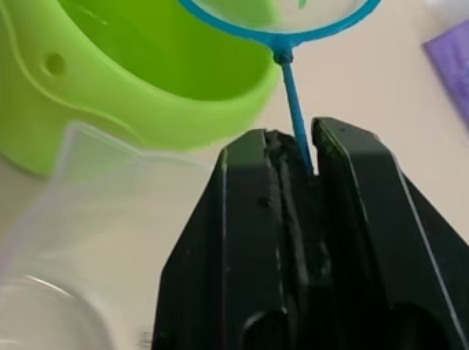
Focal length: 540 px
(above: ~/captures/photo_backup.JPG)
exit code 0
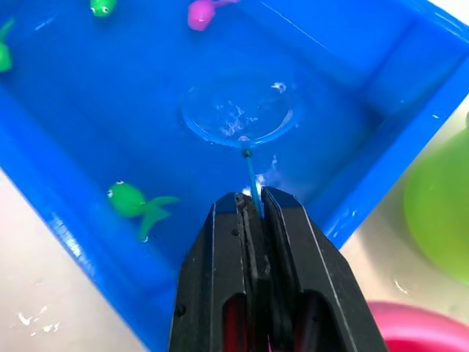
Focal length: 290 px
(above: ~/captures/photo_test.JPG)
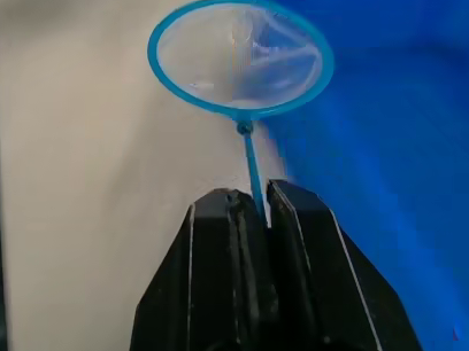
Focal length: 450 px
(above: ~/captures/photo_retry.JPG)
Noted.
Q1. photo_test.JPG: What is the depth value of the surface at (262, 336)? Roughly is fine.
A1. 6 centimeters

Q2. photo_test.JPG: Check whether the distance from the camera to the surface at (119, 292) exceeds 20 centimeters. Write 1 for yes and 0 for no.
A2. 0

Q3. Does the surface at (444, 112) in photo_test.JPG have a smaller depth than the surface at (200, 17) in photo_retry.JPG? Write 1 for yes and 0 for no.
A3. 1

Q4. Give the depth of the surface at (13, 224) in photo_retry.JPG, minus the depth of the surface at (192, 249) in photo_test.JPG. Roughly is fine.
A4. 18 centimeters

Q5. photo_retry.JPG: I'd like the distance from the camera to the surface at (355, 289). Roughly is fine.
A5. 6 centimeters

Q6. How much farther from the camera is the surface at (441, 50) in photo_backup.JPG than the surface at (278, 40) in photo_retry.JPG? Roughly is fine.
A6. 42 centimeters

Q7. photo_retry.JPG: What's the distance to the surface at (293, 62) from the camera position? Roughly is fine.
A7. 18 centimeters

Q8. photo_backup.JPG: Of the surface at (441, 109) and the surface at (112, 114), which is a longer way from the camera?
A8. The surface at (441, 109)

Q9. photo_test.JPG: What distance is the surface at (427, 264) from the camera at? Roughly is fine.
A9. 17 centimeters

